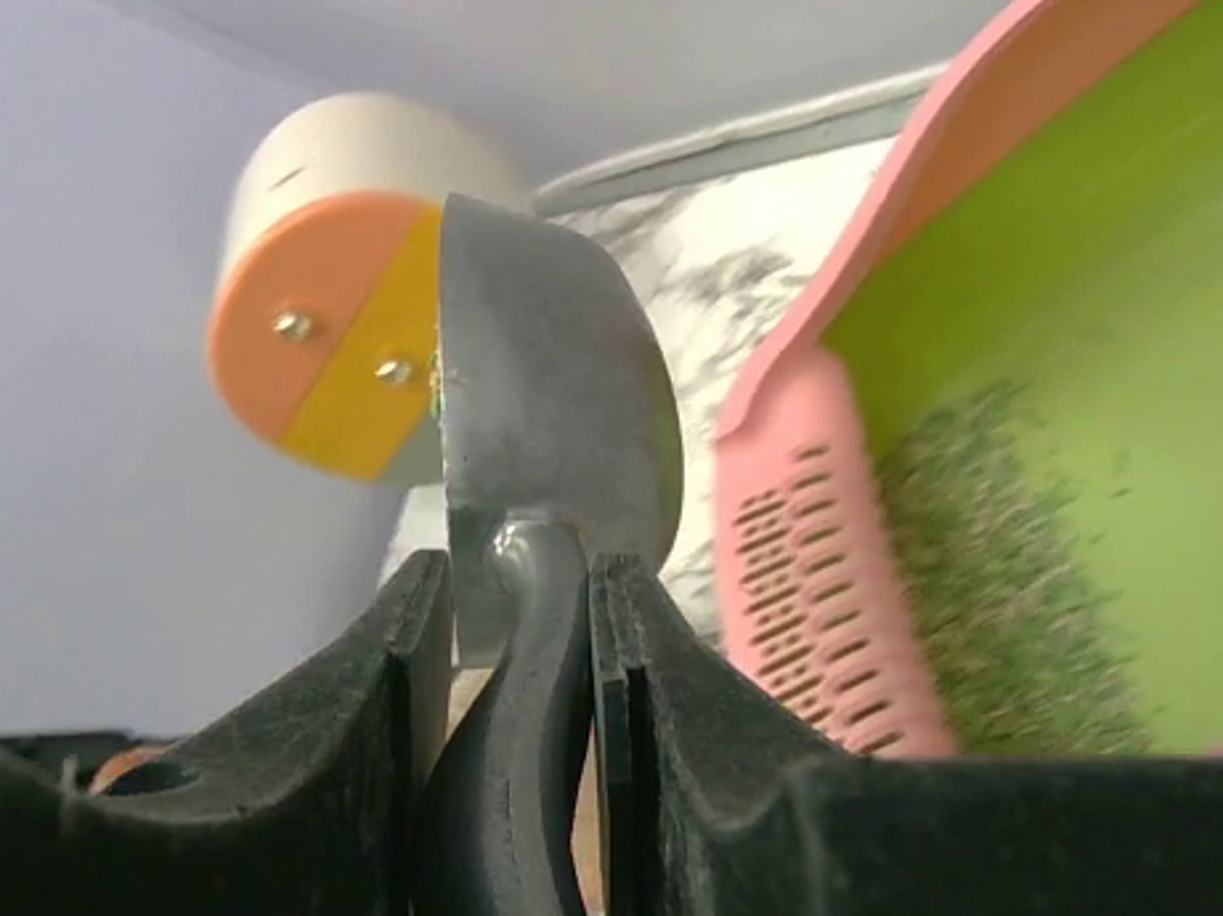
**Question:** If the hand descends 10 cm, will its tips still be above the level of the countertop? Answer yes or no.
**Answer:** yes

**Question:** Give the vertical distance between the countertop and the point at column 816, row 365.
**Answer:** It's 8.6 cm up.

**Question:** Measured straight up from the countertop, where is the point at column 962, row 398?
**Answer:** Its height is 0.0 cm.

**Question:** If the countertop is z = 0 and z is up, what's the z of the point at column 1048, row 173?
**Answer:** Its height is 6.6 cm.

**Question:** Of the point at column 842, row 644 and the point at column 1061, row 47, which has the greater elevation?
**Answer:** It's the point at column 1061, row 47.

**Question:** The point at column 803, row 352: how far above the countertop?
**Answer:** It's 9.4 cm up.

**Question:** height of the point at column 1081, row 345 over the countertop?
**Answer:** It's 0.0 cm up.

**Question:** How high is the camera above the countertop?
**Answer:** It's 36.3 cm up.

